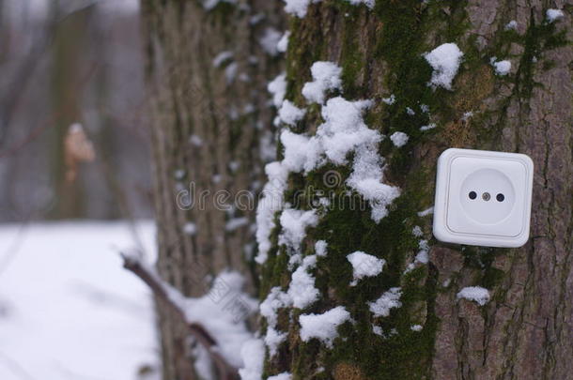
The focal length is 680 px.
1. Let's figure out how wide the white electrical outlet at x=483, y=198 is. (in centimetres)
8.1 cm
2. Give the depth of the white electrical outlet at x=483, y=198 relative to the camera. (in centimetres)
57.9 cm
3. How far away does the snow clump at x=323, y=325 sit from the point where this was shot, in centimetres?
60.9 cm
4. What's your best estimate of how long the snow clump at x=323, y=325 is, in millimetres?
47 mm
